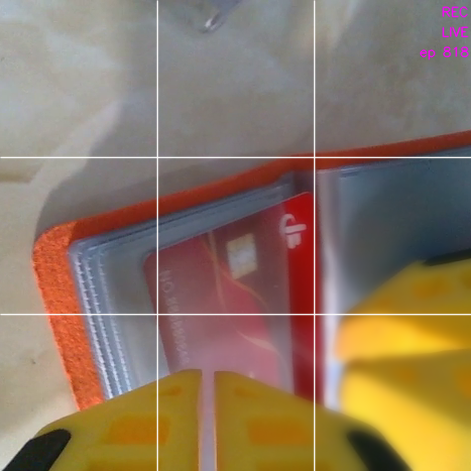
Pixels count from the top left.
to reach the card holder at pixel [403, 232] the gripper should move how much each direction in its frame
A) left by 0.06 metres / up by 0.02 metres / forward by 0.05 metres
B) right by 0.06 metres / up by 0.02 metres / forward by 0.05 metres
B
